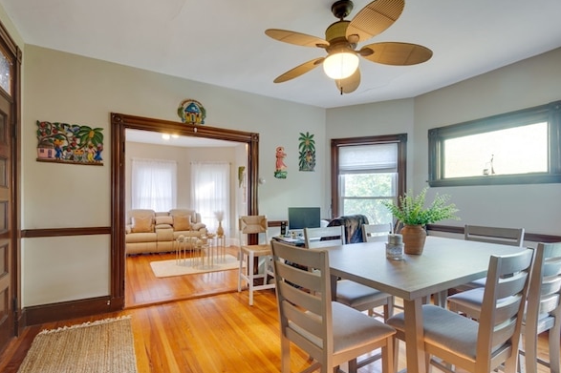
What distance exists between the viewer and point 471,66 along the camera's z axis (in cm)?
307

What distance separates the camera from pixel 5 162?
86.7 inches

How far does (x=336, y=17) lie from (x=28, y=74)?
114 inches

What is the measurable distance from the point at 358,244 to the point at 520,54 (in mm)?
2622

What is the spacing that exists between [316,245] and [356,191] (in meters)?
2.44

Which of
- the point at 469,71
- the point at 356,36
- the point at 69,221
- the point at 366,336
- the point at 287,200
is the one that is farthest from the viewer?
the point at 287,200

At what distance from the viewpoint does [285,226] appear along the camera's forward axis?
3816 mm

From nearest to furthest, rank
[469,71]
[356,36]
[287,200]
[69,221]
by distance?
[356,36] → [69,221] → [469,71] → [287,200]

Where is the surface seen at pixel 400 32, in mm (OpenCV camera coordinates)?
(1033, -1325, 2387)

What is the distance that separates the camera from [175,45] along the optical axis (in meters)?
2.57

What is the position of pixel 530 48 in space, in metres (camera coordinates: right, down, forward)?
(2.40, -1.33, 2.69)

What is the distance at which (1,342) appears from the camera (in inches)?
81.1

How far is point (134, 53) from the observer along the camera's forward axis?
2731 millimetres

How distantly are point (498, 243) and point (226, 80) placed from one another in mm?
3327

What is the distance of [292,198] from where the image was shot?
4202 mm

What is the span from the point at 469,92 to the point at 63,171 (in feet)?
15.3

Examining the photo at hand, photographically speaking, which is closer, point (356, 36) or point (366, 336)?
point (366, 336)

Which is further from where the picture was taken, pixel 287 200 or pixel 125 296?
pixel 287 200

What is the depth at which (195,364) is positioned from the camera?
203 cm

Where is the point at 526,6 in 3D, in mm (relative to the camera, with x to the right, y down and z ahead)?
(1803, -1329, 2064)

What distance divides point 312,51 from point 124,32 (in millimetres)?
1713

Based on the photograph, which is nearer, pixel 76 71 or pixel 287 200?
pixel 76 71

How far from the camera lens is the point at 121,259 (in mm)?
2940
